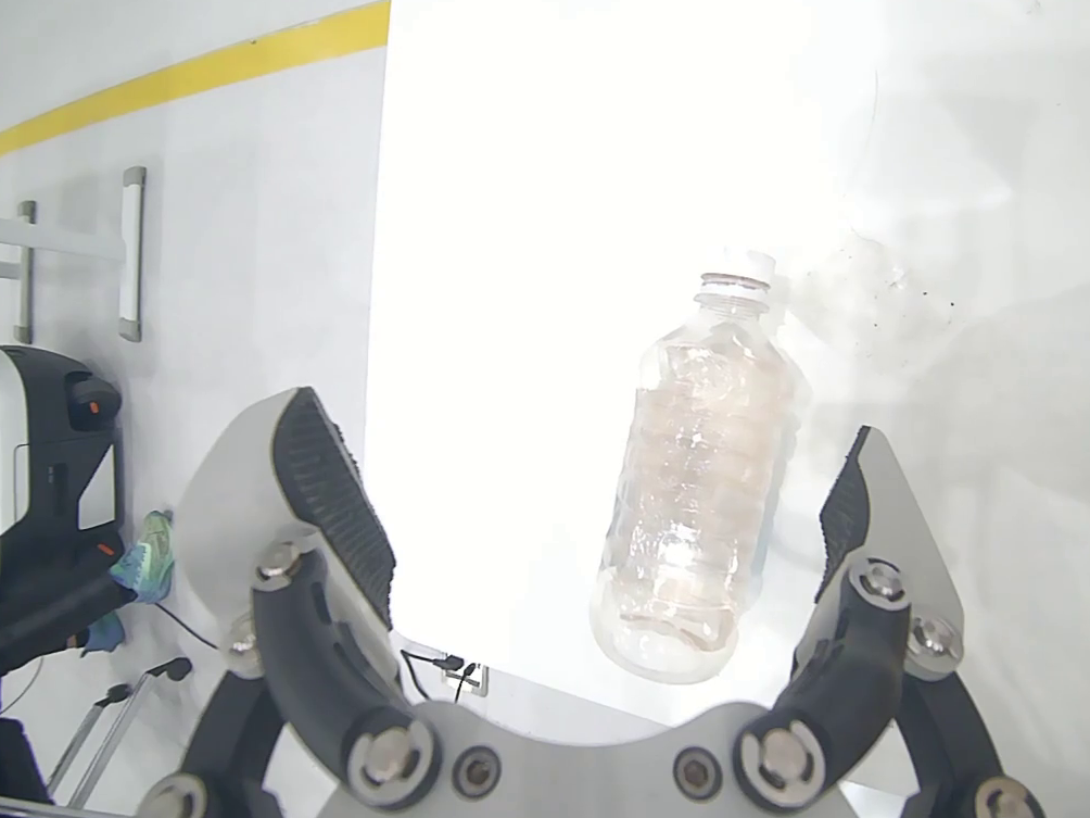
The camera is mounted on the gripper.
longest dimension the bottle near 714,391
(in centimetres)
Approximately 18.2 cm
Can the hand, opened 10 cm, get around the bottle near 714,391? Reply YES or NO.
YES
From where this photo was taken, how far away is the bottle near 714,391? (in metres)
Approximately 0.210 m
